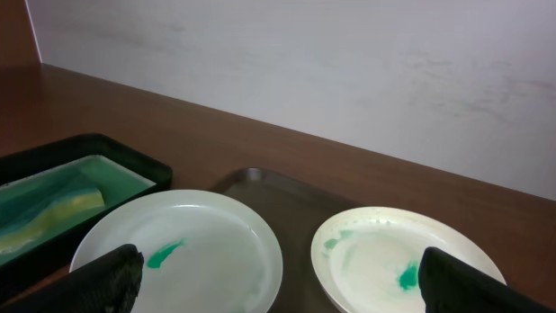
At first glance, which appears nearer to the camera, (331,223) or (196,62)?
(331,223)

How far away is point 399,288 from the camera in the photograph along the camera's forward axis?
1.010 feet

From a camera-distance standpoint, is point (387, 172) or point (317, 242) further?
point (387, 172)

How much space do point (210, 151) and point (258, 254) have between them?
0.266m

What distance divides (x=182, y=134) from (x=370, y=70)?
39.1 cm

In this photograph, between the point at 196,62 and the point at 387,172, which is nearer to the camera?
the point at 387,172

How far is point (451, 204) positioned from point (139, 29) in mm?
791

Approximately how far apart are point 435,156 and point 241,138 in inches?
15.48

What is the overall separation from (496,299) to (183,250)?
289mm

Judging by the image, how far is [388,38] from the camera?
531 millimetres

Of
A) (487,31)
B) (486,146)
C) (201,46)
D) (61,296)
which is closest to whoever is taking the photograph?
(61,296)

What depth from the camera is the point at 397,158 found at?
0.608 m

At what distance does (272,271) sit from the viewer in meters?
0.294

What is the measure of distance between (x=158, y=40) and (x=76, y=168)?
42.9 cm

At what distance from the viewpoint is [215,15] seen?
0.642m

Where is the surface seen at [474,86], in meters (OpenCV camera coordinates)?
(0.348, -0.123, 0.509)

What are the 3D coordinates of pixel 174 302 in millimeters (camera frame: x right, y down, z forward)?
(-92, 129, 258)

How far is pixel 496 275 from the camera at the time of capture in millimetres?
315

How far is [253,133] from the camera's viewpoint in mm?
630

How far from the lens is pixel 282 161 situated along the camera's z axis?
0.534 metres

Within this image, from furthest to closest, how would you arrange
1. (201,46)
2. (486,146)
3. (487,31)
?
(201,46), (486,146), (487,31)

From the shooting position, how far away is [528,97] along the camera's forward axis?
1.593ft

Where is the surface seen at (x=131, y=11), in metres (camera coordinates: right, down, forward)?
(-0.365, -0.362, 0.719)
